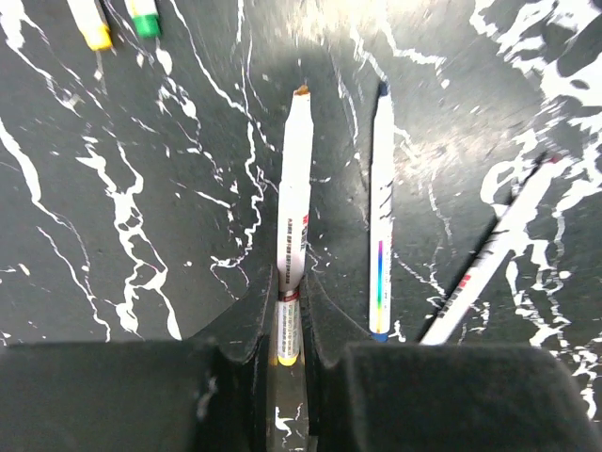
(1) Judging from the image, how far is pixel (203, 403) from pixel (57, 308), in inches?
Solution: 8.6
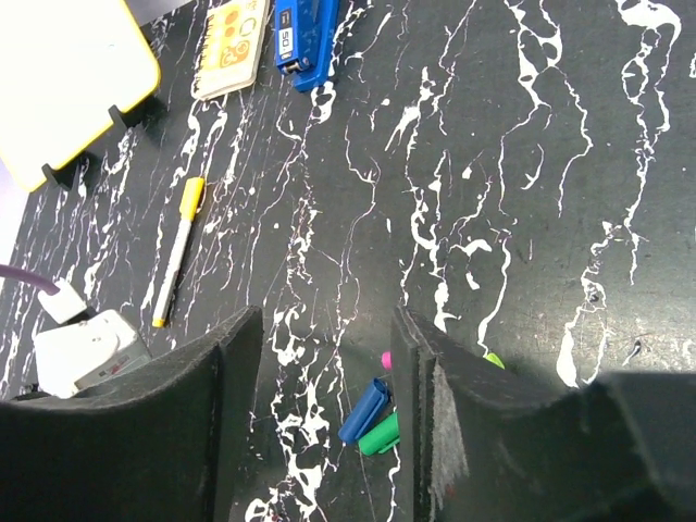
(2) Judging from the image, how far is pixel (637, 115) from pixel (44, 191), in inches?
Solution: 28.4
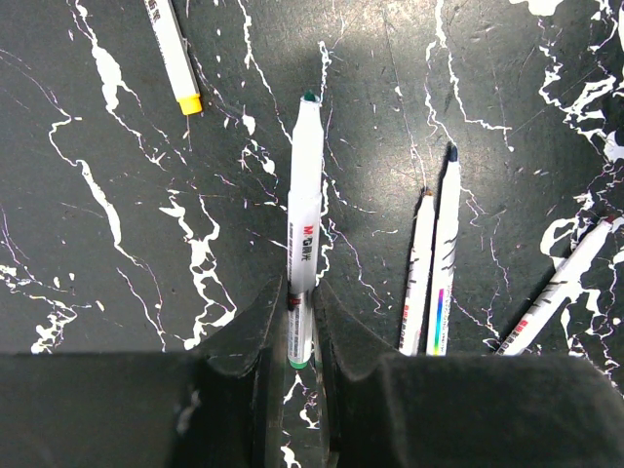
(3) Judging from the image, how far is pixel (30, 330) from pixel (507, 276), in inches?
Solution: 11.5
